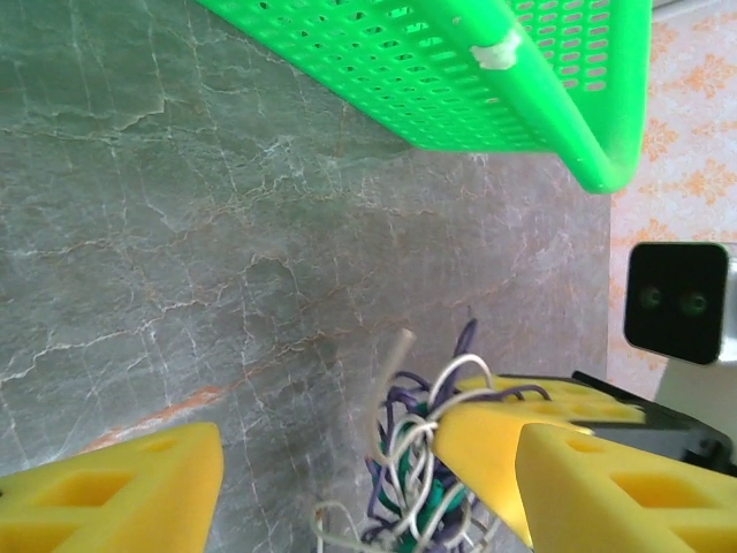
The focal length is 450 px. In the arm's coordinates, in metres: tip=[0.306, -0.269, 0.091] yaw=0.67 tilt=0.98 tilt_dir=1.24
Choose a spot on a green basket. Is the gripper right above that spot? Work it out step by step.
Green basket: at (464, 83)
Where the gripper would land: (177, 392)
Error right in the picture ≈ 0.059 m
Error up in the picture ≈ 0.097 m
Picture right, in the arm's axes = (cos(yaw), sin(yaw)) = (cos(0.67), sin(0.67)) = (0.784, 0.621)
Picture up, in the arm's axes = (-sin(yaw), cos(yaw)) = (-0.621, 0.784)
Move = error right * picture right + error up * picture up = 0.059 * (0.784, 0.621) + 0.097 * (-0.621, 0.784) = (-0.014, 0.113) m
Target = tip + move = (0.306, -0.269) + (-0.014, 0.113) = (0.292, -0.156) m
Distance to move = sqrt((-0.014)^2 + 0.113^2) = 0.114 m
Lined up (within 0.02 m)? 0.114 >= 0.02, so no
